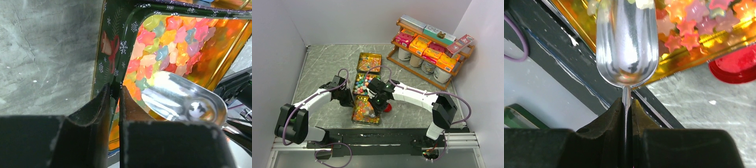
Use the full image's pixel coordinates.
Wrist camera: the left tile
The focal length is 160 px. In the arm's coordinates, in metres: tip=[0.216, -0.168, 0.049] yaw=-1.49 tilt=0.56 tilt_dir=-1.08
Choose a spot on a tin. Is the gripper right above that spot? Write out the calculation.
Tin: at (115, 38)
Going straight down, the gripper lands at: (100, 65)
Gap right in the picture ≈ 0.002 m
Gap up in the picture ≈ 0.047 m
Picture right, in the arm's axes = (cos(yaw), sin(yaw)) = (cos(-1.49), sin(-1.49)) = (0.081, -0.997)
Picture up, in the arm's axes = (-sin(yaw), cos(yaw)) = (0.997, 0.081)
Move = gap right * picture right + gap up * picture up = 0.002 * (0.081, -0.997) + 0.047 * (0.997, 0.081) = (0.047, 0.002) m
Goal = tip + move = (0.216, -0.168) + (0.047, 0.002) = (0.263, -0.166) m
Length of the move = sqrt(0.047^2 + 0.002^2) = 0.047 m
Lined up (within 0.02 m)? 0.047 >= 0.02, so no
